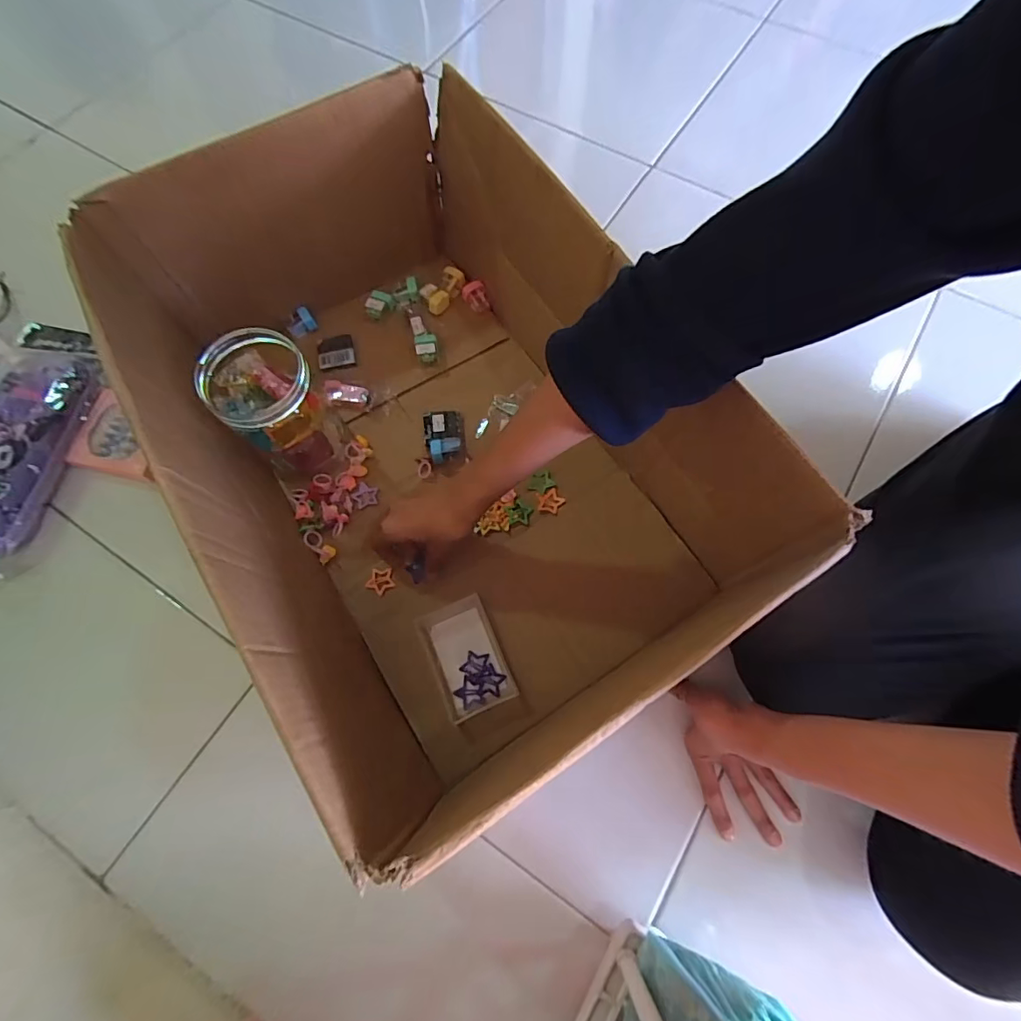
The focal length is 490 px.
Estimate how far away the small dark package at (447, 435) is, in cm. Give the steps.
Opposite edges: (444, 411), (444, 464)
True span ≈ 5.8 cm
Span in pixels = 464 − 411 = 53 px
Distance from the camera = focal length × true span ÷ span in pixels = 490 × 5.8 ÷ 53 = 53.6 cm
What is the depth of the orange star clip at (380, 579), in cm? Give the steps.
Opposite edges: (364, 584), (396, 584)
True span ≈ 3.1 cm
Span in pixels = 396 − 364 = 32 px
Distance from the camera = focal length × true span ÷ span in pixels = 490 × 3.1 ÷ 32 = 47.5 cm
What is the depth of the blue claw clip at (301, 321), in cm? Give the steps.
Opposite edges: (301, 305), (301, 337)
True span ≈ 3.6 cm
Span in pixels = 337 − 305 = 32 px
Distance from the camera = focal length × true span ÷ span in pixels = 490 × 3.6 ÷ 32 = 55.1 cm
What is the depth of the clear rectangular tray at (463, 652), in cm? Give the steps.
Opposite edges: (444, 607), (488, 710)
True span ≈ 10.2 cm
Span in pixels = √((488 − 444)² + (710 − 607)²) = 112 px
Distance from the camera = focal length × true span ÷ span in pixels = 490 × 10.2 ÷ 112 = 44.6 cm
